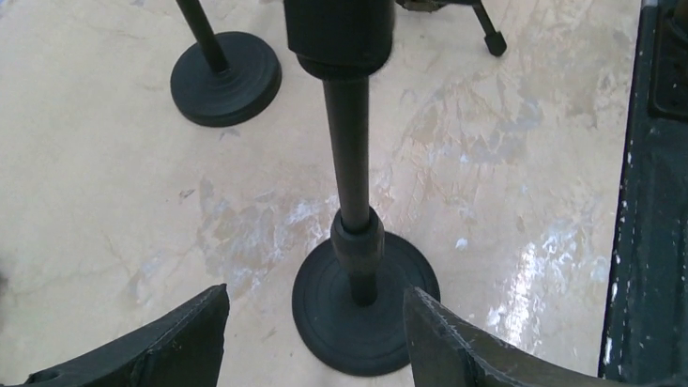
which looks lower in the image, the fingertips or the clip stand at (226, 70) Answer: The fingertips are lower in the image.
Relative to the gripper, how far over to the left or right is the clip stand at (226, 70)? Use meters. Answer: Close to 0.096 meters left.
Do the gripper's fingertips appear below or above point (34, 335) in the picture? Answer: In the picture, the gripper's fingertips are above point (34, 335).
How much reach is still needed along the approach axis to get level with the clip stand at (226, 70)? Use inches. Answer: Still 11.3 inches.
